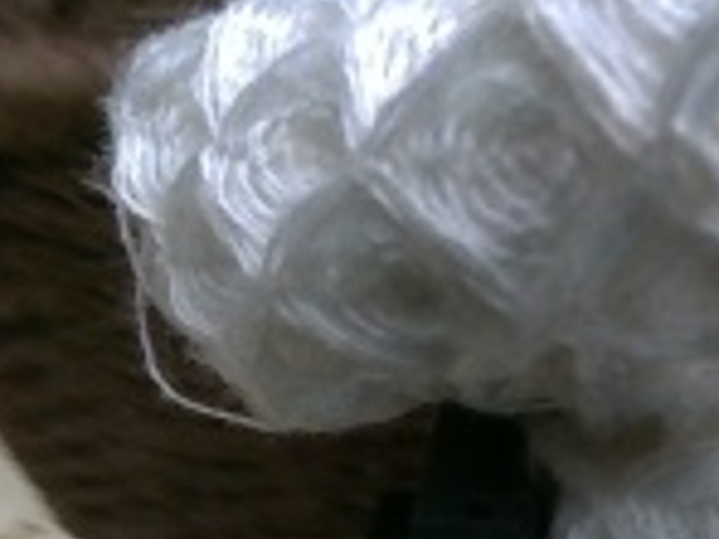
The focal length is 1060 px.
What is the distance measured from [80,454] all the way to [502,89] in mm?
133

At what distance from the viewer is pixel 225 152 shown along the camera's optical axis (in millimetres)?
68

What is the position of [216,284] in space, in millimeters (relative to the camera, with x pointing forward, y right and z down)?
(71, -9, 1)

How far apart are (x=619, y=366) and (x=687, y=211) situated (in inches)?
0.58

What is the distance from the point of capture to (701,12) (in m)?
0.054

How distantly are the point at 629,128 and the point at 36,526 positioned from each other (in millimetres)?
183

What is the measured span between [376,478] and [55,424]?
0.167 ft

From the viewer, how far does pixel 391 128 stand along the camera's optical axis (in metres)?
0.063

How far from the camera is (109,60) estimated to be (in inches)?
4.44

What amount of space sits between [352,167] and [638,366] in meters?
0.022

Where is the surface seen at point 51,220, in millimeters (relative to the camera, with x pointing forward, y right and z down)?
(134, -35, -5)

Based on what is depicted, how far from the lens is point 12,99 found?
119 mm

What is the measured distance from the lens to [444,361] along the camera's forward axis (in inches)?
2.81

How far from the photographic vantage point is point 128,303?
14.7cm

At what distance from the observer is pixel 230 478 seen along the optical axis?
0.600ft

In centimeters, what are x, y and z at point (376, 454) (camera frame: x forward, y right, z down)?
(17.5, 0.3, 3.1)

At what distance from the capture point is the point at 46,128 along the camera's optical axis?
120 mm
